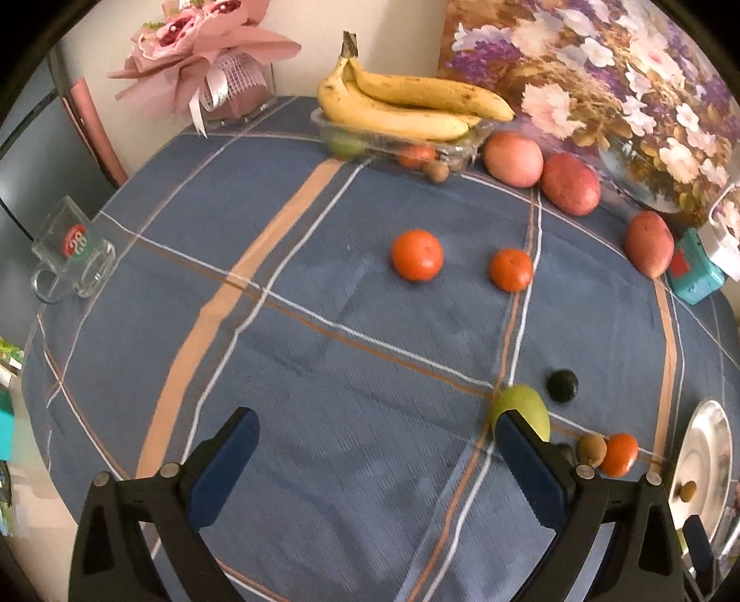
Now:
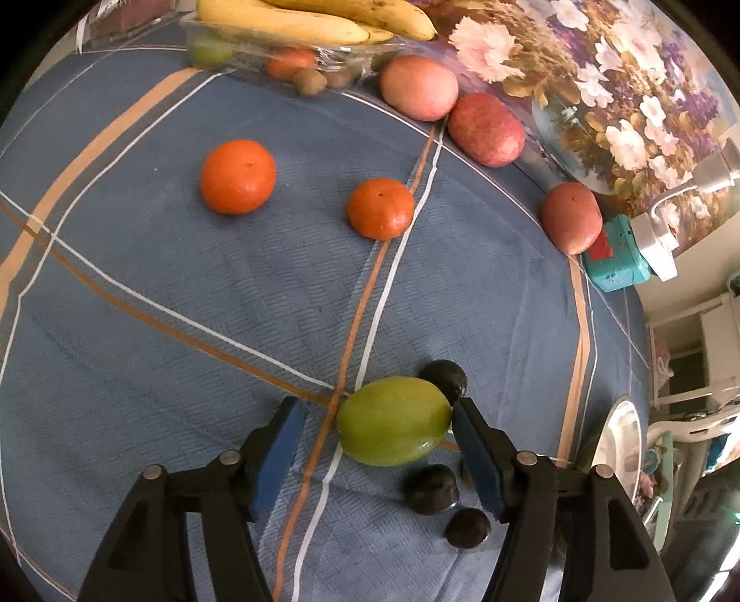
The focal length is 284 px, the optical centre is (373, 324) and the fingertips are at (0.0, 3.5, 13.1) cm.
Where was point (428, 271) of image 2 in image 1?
[547, 308]
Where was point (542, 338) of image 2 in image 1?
[634, 349]
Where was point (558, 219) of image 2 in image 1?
[637, 249]
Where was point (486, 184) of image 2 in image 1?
[578, 232]
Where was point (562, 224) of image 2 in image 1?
[641, 253]
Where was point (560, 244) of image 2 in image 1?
[644, 270]
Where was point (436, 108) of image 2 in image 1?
[530, 176]
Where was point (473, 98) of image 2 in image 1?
[554, 160]
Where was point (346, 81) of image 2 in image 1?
[461, 165]
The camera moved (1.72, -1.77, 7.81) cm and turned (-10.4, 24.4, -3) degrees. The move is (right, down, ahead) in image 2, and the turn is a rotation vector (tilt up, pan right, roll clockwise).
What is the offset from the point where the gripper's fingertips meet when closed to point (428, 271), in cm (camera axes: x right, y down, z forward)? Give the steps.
In image 1: (547, 308)
Lens distortion: too large to triangulate
Estimated depth: about 16.7 cm
Right of the camera = (x - centre x) * depth / focal length = (428 - 373) * 16.7 / 284 = 3.2 cm
Down from the camera = (y - centre y) * depth / focal length = (271 - 324) * 16.7 / 284 = -3.1 cm
Offset = (right, down, depth) - fingertips = (3.2, -3.1, 16.7) - (0.0, 3.5, 13.1) = (3.2, -6.6, 3.6) cm
Is that point where the fingertips would close? no
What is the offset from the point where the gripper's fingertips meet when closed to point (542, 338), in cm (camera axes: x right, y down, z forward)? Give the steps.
In image 1: (634, 349)
Lens distortion: too large to triangulate
Estimated depth: about 19.8 cm
Right of the camera: about 13.5 cm
Down from the camera: about 1.1 cm
Offset = (right, down, depth) - fingertips = (13.5, 1.1, 19.8) - (0.0, 3.5, 13.1) = (13.5, -2.4, 6.7) cm
Is that point where the fingertips would close? no
